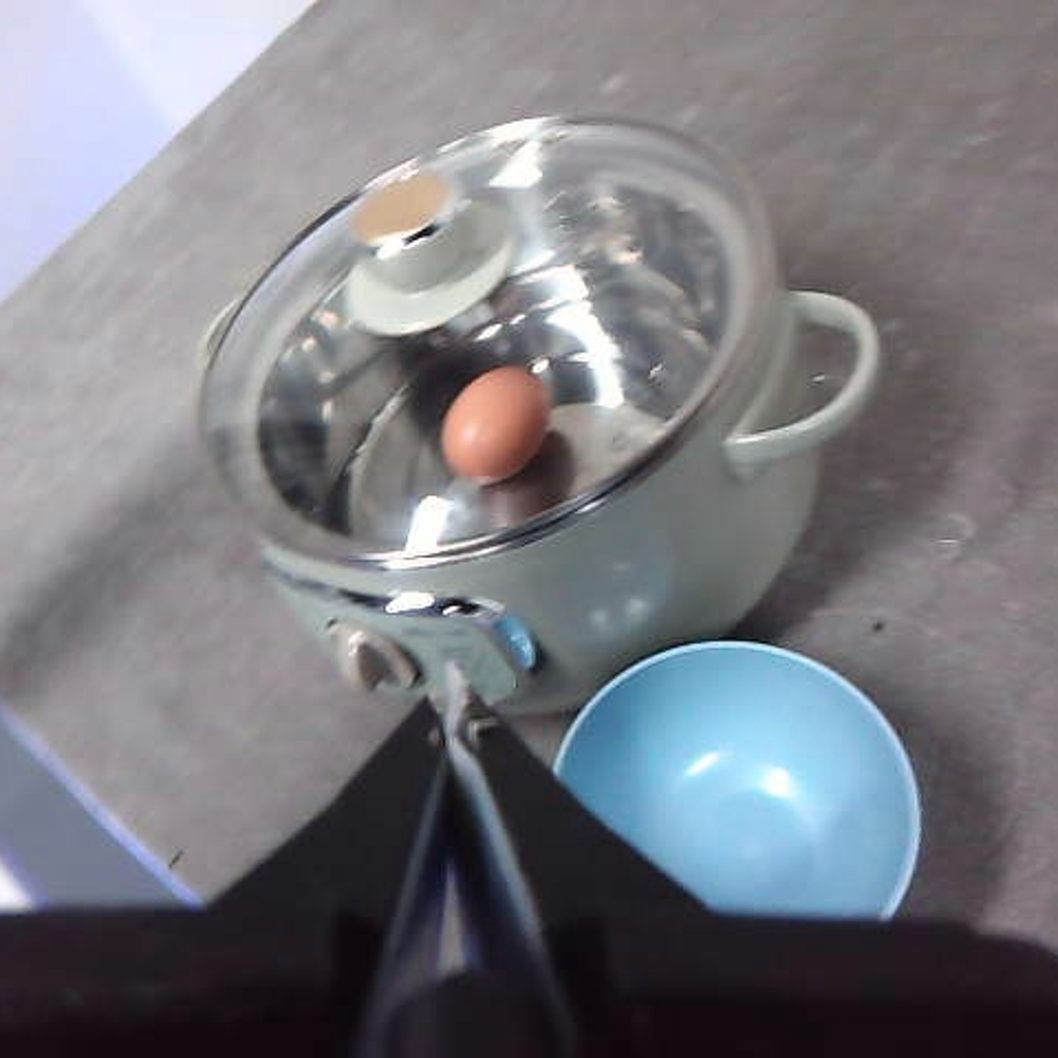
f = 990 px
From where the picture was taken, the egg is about 432 millimetres away.
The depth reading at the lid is 452 millimetres.
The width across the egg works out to 54 millimetres.
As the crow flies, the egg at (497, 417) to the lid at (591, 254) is 90 millimetres.
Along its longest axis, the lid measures 231 millimetres.
